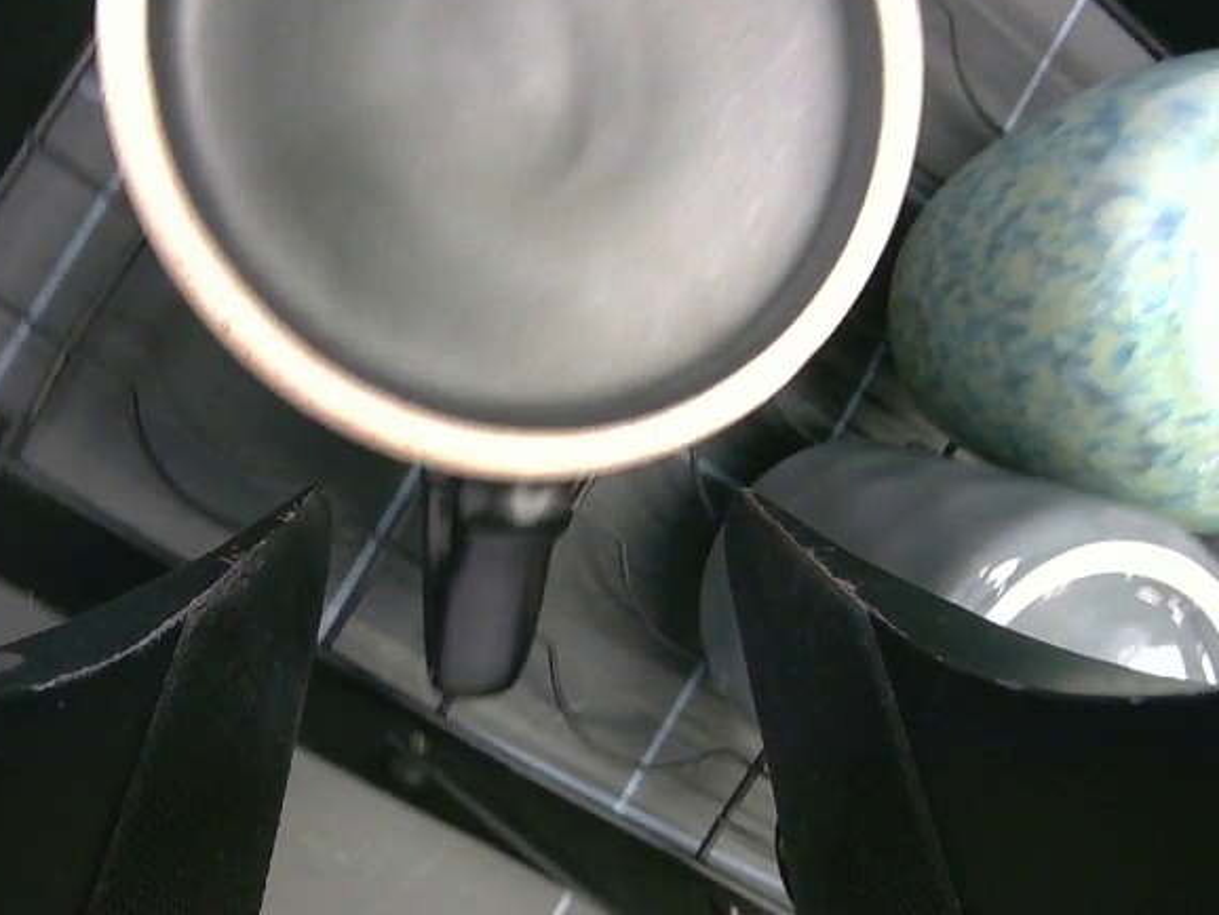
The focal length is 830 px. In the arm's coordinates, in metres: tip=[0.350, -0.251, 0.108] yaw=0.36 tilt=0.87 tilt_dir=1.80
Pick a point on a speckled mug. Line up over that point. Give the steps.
Speckled mug: at (1057, 283)
Going straight down, the gripper lands at: (527, 514)
Gap right in the image ≈ 0.108 m
Gap up in the image ≈ 0.044 m
Image right, in the arm's axes = (cos(yaw), sin(yaw)) = (cos(0.36), sin(0.36)) = (0.936, 0.352)
Image up, in the arm's axes = (-sin(yaw), cos(yaw)) = (-0.352, 0.936)
Move = gap right × image right + gap up × image up = 0.108 × (0.936, 0.352) + 0.044 × (-0.352, 0.936) = (0.086, 0.079) m
New position = tip + move = (0.350, -0.251) + (0.086, 0.079) = (0.436, -0.172) m
Length of the move = √(0.086² + 0.079²) = 0.117 m
Lined up before the move (within 0.02 m)? 0.117 ≥ 0.02, so no
